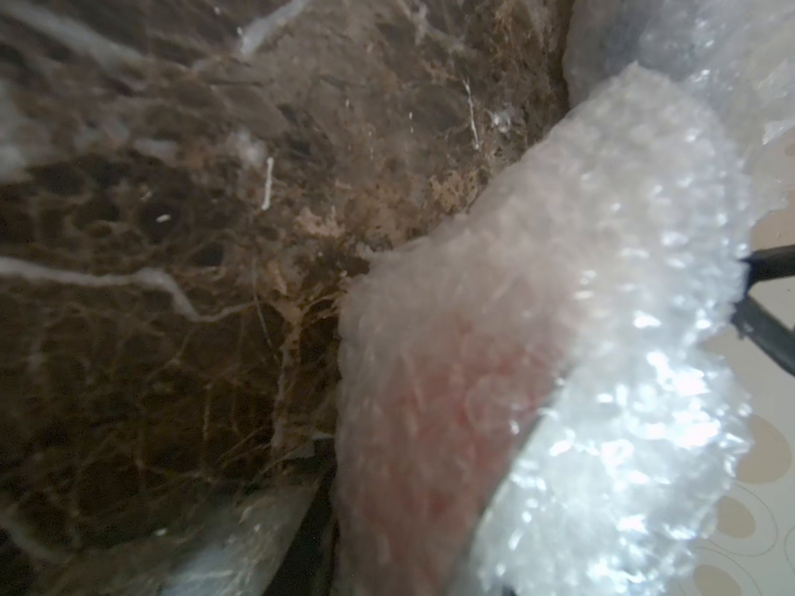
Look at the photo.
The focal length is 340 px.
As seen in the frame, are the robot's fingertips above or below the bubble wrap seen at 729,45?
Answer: Below.
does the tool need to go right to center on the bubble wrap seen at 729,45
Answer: yes
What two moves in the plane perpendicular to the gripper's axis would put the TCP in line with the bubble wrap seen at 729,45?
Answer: 0.128 m right; 0.109 m up.
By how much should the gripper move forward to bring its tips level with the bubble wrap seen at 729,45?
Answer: Approximately 0.089 m.
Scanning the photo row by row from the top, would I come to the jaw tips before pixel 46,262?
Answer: No.
